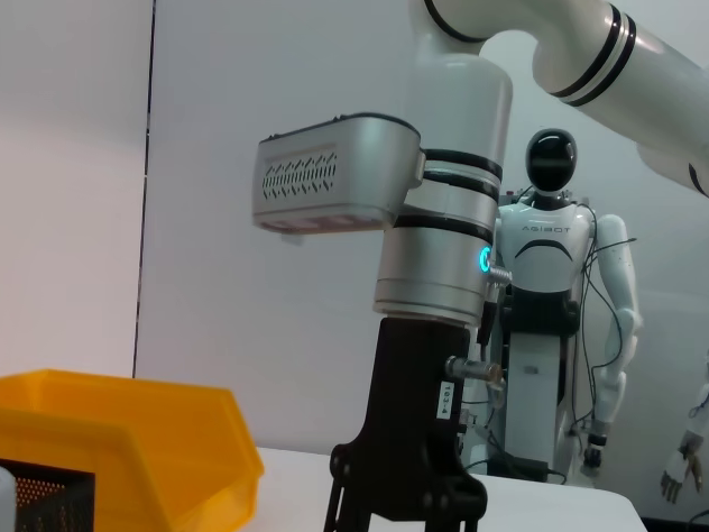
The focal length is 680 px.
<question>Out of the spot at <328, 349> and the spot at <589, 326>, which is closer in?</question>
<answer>The spot at <328, 349> is closer to the camera.</answer>
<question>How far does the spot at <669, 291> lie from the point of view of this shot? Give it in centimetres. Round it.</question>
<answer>That's 241 cm.</answer>
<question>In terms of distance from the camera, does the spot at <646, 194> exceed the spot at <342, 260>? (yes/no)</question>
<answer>Yes.</answer>
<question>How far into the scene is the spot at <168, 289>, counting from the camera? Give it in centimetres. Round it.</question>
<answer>About 86 cm from the camera.</answer>
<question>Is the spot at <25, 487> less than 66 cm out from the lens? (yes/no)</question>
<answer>Yes.</answer>
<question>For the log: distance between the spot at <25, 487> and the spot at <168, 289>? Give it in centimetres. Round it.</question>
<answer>Estimated: 50 cm.</answer>
